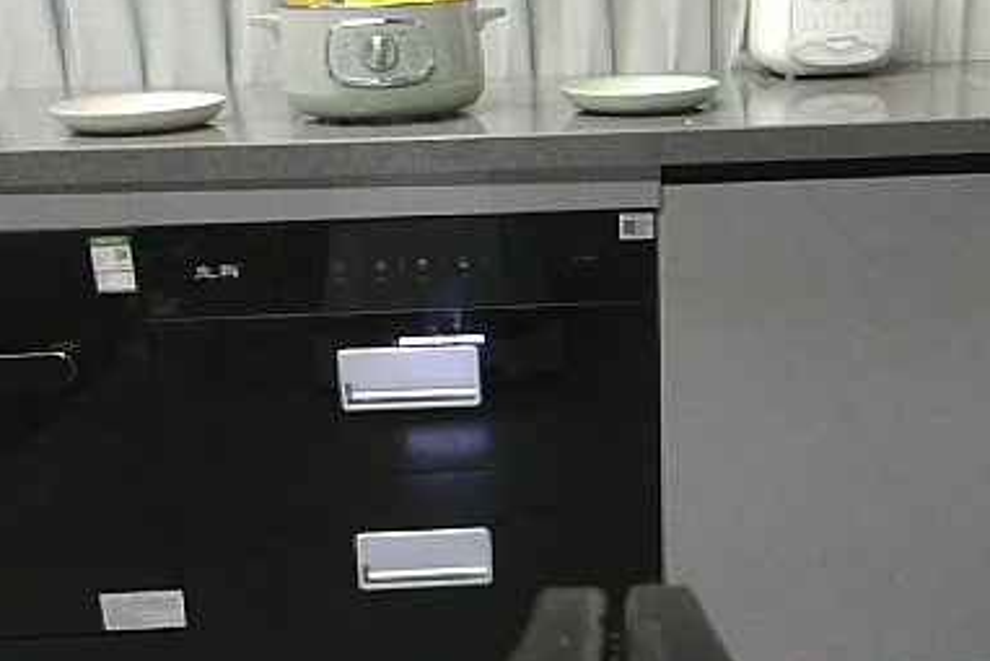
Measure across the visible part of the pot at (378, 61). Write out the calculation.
Actual span ≈ 12.6 cm
Edge pixels: (376, 4), (381, 118)
Apparent span = √((381 - 376)² + (118 - 4)²) = 114 px
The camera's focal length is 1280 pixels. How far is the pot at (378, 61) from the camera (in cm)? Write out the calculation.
Depth = focal length · actual span / apparent span = 1280 · 12.6 / 114 = 141.5 cm
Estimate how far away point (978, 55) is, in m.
2.02
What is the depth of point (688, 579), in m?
1.60
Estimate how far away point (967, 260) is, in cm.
147.6
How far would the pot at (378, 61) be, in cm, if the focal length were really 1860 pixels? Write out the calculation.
Depth = focal length · actual span / apparent span = 1860 · 12.6 / 114 = 205.6 cm
